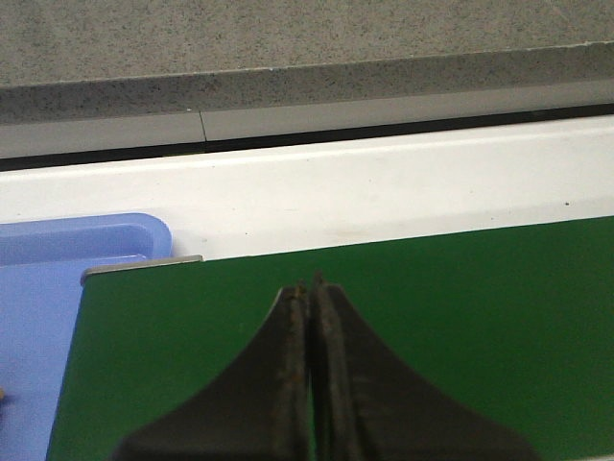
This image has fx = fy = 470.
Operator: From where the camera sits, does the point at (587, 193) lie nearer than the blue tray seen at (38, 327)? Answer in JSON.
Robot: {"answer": false}
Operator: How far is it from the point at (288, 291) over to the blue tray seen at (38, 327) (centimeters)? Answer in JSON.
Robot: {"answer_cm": 31.6}
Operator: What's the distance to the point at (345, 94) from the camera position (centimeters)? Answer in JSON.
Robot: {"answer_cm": 45.1}
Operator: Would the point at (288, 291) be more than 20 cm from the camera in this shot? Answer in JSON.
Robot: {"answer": false}
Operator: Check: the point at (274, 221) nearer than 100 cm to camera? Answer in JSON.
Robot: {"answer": true}
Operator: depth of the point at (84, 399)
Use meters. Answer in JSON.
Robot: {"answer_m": 0.258}
